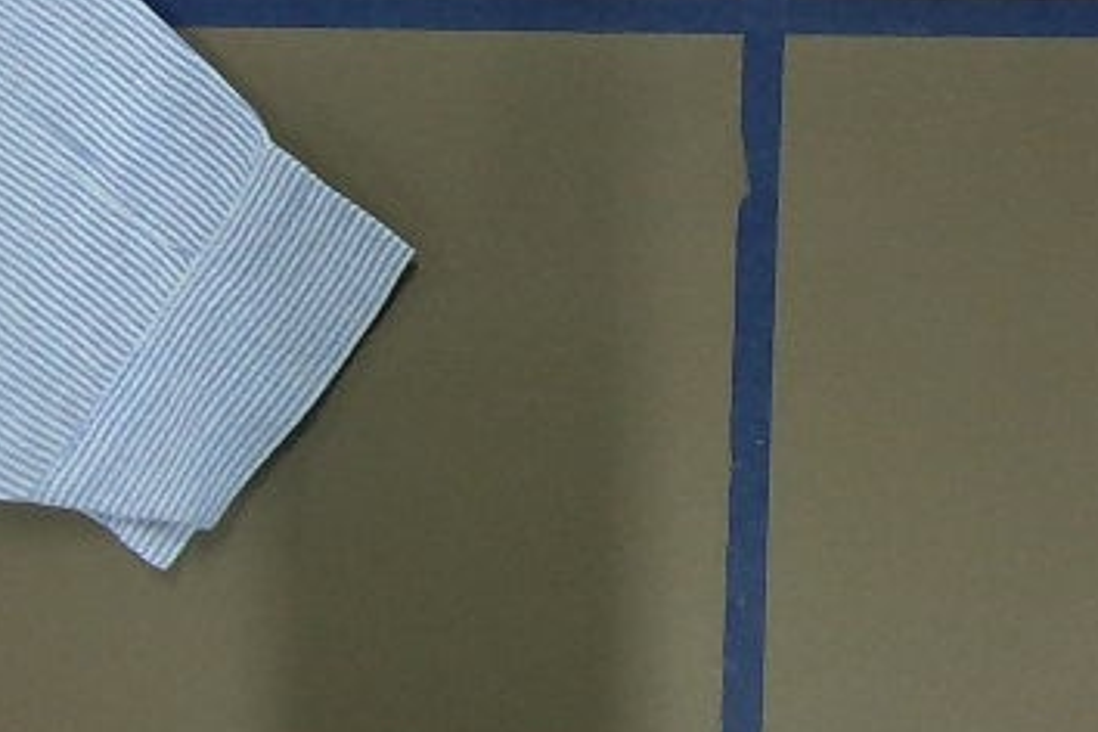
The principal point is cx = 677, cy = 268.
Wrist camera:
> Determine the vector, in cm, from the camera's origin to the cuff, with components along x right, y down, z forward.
(-10.4, 1.6, 35.3)
